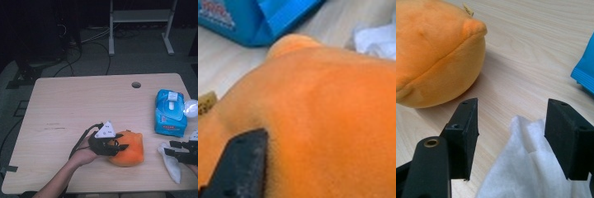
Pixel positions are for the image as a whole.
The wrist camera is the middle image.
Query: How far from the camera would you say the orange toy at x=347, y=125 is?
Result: 9.2 cm
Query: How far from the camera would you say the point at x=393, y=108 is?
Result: 9.8 cm
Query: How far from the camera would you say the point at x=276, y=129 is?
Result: 9.3 cm
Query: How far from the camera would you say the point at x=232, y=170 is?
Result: 7.8 cm
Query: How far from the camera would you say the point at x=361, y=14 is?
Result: 32.0 cm
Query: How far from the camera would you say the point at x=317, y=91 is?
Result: 10.0 cm
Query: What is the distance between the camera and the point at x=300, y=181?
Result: 8.7 cm
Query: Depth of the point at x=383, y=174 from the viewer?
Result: 8.7 cm
